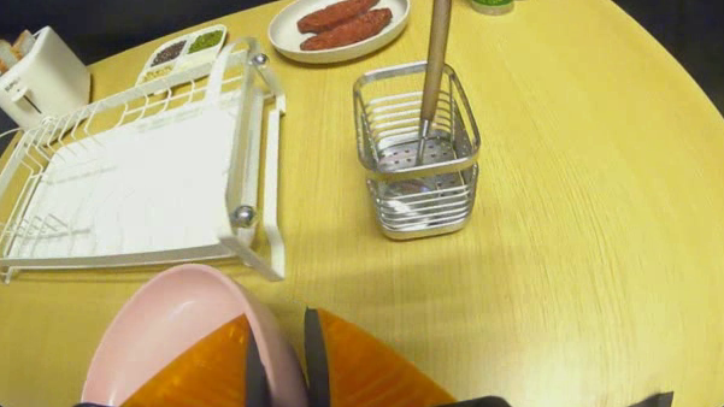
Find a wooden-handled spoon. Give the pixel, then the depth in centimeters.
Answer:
[435, 54], 25.2 centimeters

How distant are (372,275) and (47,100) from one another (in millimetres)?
576

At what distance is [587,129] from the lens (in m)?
0.32

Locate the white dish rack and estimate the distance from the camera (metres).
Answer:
(135,182), 0.422 metres

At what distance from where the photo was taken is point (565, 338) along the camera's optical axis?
9.20 inches

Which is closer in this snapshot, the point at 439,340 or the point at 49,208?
the point at 439,340

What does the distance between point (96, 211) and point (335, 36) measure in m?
0.40

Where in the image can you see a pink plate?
[165,322]

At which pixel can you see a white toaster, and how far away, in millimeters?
(37, 77), 422 millimeters

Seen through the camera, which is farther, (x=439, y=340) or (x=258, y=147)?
(x=258, y=147)

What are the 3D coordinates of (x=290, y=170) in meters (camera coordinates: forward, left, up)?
(0.382, 0.069, 0.037)

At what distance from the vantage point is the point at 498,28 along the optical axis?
0.43 m

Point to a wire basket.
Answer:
[416, 154]

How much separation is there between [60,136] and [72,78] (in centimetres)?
12.0

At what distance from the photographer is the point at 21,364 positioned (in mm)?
297

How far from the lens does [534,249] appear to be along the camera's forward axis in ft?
0.91

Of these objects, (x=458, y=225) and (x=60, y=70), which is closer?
(x=458, y=225)

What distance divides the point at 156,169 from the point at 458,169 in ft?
1.18

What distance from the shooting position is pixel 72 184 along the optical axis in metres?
0.45

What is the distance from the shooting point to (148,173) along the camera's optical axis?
424 millimetres

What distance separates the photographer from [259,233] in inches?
13.42

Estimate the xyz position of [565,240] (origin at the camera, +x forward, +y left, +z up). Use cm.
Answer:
(27.3, -15.7, -3.6)

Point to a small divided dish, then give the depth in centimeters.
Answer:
(184, 52), 55.8 centimeters
